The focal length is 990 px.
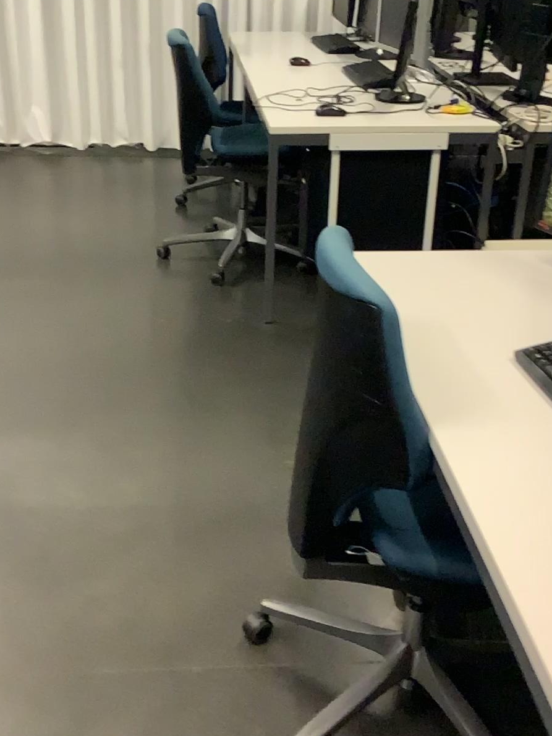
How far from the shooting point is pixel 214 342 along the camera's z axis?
3.48 m

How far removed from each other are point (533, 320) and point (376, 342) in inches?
20.0

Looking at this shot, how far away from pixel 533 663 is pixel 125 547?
4.86 ft

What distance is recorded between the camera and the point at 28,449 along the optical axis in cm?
279

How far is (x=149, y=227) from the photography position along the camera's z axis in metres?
4.59

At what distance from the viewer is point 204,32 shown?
3945mm

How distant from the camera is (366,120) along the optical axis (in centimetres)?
346

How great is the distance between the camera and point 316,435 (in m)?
1.64

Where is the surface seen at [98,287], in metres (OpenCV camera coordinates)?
(-0.71, -0.32, 3.91)

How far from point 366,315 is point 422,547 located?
440 millimetres

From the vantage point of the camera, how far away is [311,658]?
2081mm

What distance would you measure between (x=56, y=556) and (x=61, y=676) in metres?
0.40

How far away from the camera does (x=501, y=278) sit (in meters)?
2.06

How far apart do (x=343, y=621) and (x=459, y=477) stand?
2.72ft

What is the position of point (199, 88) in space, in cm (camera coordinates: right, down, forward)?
(-30, -111, 389)

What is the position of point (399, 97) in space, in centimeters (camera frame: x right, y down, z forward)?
(49, -107, 389)

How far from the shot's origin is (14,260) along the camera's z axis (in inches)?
163

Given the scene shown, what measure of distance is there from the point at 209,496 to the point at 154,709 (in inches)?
29.7
